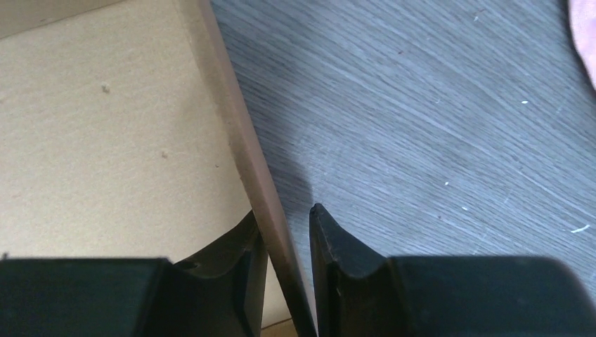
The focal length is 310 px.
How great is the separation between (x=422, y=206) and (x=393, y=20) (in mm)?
98

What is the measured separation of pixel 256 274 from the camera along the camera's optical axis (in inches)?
3.99

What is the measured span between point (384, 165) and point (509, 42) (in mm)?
85

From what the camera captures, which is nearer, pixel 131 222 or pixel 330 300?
pixel 330 300

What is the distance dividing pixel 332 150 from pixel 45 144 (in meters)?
0.13

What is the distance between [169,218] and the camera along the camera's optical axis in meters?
0.15

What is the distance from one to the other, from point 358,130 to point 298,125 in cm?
3.0

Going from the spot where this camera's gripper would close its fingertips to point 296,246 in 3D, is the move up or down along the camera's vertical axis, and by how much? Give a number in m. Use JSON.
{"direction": "down", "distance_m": 0.022}

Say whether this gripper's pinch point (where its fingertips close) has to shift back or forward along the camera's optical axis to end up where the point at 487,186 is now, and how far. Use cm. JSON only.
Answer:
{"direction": "forward", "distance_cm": 2.3}

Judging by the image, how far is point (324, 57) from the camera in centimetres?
13.7

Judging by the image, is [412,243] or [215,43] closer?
[215,43]

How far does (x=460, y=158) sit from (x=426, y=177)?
2.1 cm

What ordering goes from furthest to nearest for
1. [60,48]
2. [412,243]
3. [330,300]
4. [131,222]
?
[412,243] > [131,222] > [60,48] > [330,300]

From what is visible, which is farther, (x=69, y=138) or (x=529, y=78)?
(x=529, y=78)

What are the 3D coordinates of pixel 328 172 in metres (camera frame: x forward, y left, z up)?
(0.155, -0.017, 0.000)

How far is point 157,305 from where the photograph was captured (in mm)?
36

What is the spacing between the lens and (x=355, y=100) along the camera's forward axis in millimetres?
145

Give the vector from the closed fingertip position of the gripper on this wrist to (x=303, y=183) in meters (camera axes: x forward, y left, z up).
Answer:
(0.005, -0.008, 0.012)

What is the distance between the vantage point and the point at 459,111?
155mm

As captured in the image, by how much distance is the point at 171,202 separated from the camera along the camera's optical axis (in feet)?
0.48

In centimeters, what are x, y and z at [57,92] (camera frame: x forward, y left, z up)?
(12.4, 9.8, 3.3)

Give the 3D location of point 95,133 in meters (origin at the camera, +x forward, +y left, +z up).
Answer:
(0.132, 0.087, 0.017)

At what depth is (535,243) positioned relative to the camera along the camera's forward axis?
0.19m

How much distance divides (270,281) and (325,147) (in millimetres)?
76

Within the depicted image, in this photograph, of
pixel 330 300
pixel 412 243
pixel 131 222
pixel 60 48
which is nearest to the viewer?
pixel 330 300

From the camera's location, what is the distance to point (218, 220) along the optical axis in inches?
5.95

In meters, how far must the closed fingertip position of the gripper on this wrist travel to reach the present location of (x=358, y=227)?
0.04
